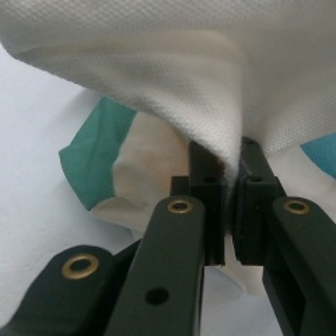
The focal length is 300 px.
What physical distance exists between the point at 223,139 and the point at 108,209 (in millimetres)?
71

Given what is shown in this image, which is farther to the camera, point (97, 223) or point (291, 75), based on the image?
point (97, 223)

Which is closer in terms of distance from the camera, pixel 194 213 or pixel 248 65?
pixel 194 213

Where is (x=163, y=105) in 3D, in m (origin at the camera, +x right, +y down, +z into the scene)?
(-0.001, -0.019, 0.093)

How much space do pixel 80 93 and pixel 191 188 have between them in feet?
0.577

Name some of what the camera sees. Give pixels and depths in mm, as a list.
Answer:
- white fabric (240,90): 101 mm

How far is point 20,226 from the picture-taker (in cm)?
17.5

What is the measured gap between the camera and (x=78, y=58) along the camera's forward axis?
89mm

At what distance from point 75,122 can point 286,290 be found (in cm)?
18.4

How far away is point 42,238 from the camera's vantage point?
6.74 inches

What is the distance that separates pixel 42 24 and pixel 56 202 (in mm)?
123

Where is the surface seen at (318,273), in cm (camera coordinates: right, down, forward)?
(2.8, 2.0, 5.3)

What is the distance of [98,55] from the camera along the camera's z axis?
8.9cm

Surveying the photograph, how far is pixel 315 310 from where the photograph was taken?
53mm

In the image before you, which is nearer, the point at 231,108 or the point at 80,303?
the point at 80,303

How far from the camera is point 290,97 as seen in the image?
0.105 m

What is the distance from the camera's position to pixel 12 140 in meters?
0.209

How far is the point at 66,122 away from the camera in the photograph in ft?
0.714
